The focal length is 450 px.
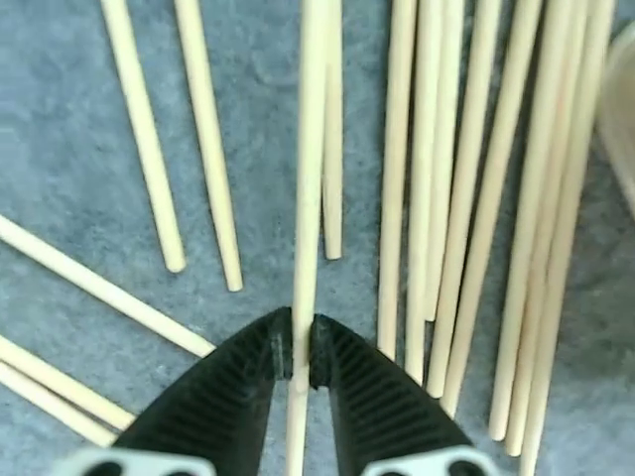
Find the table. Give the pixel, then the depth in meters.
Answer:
(59, 139), 0.124 meters

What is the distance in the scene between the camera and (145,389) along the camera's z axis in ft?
0.496

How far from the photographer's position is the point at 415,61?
0.386ft

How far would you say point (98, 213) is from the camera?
131 millimetres

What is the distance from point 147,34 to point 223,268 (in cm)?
6.7

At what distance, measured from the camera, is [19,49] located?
0.380ft

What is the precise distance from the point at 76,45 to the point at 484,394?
161 millimetres

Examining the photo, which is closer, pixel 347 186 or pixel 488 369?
pixel 347 186

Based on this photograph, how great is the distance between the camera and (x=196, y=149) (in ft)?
0.411

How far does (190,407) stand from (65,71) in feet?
0.304

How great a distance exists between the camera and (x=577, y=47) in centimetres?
11.3

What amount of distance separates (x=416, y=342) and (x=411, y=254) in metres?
0.029

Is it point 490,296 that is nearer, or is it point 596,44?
point 596,44

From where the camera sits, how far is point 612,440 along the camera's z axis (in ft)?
0.524

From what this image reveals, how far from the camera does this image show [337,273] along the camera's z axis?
13.8 cm

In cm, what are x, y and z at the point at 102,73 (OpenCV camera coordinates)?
(-6.0, -4.3, 11.8)

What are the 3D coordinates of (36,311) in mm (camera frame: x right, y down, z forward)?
(-92, 23, 141)
